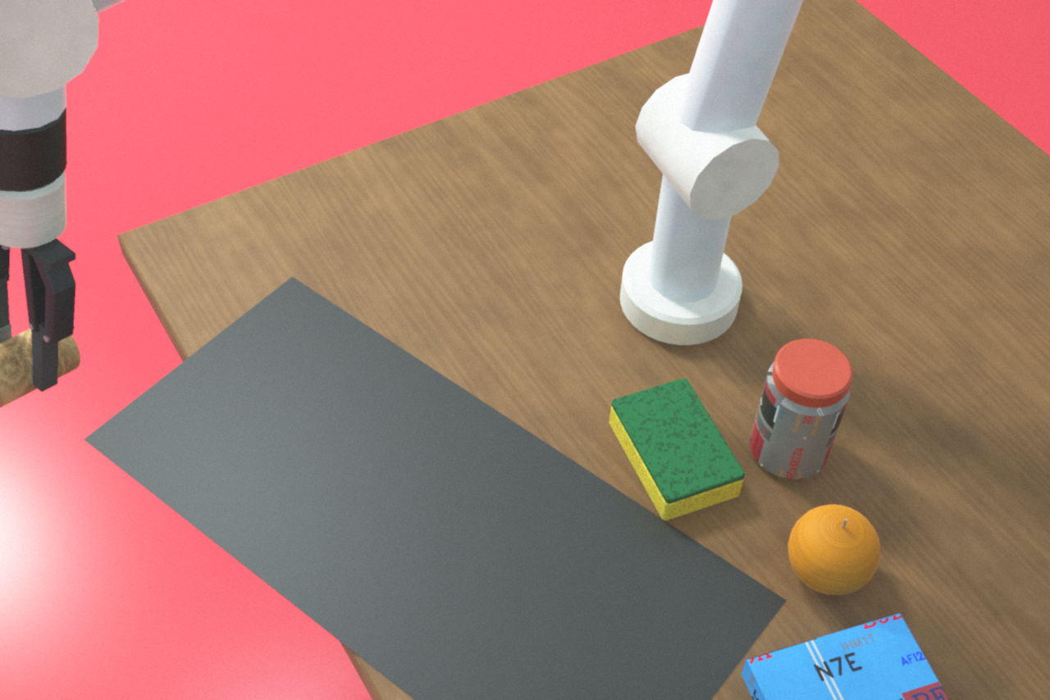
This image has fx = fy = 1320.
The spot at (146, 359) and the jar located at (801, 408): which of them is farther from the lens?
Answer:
The spot at (146, 359)
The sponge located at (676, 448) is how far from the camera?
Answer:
104.8 centimetres
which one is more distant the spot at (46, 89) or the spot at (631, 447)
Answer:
The spot at (631, 447)
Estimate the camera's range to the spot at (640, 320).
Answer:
115.3 centimetres
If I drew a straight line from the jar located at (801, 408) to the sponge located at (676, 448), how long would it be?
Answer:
10.6 centimetres
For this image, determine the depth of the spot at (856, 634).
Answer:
95.3 centimetres
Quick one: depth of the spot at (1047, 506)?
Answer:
106.1 centimetres
